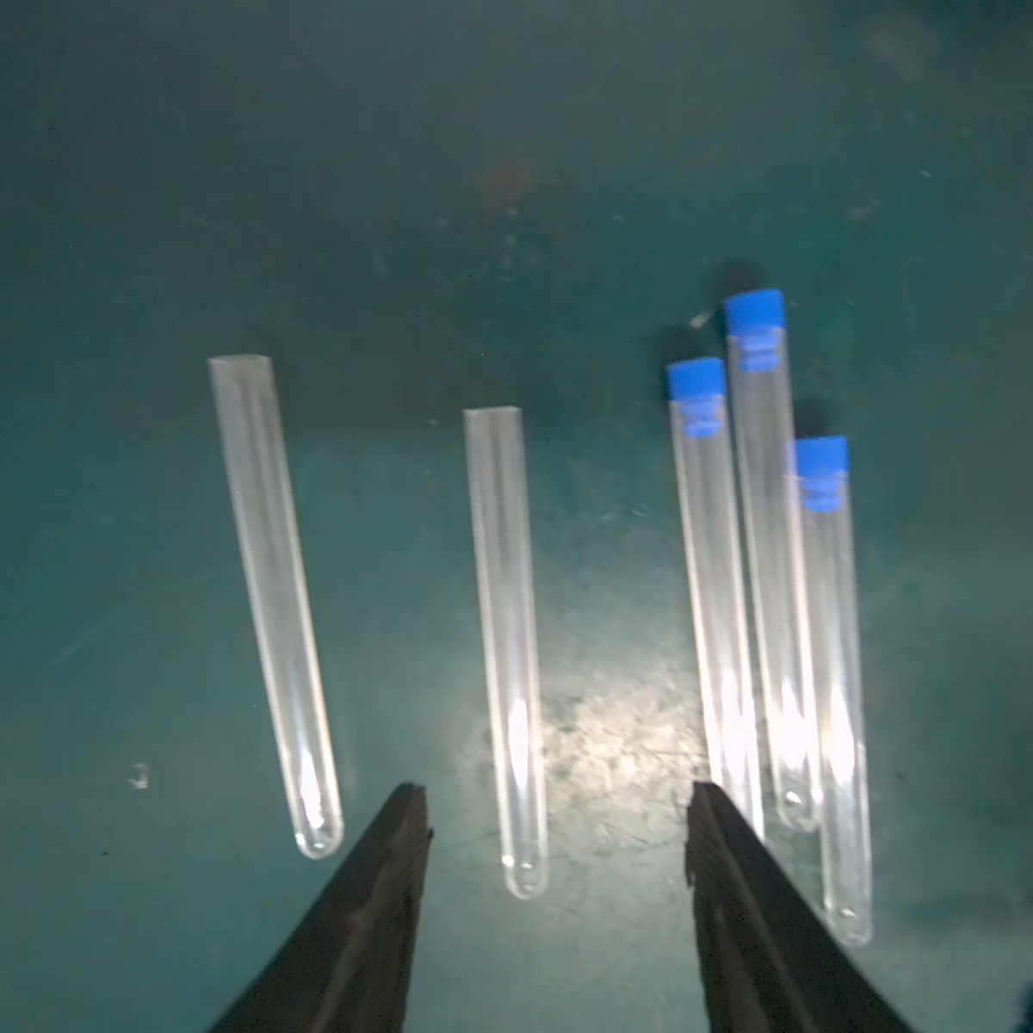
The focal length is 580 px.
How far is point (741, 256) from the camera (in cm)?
16.9
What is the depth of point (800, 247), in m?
0.169
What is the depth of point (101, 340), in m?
0.171
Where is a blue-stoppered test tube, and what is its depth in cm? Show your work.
Position in the image: (763, 406)
Edge pixels: (752, 291), (794, 828)
Span in pixels = sqrt((794 - 752)**2 + (828 - 291)**2) = 539 px
Physical span ~ 16.0 cm
Distance = focal length * physical span / span in pixels = 580 * 16.0 / 539 = 17.2 cm
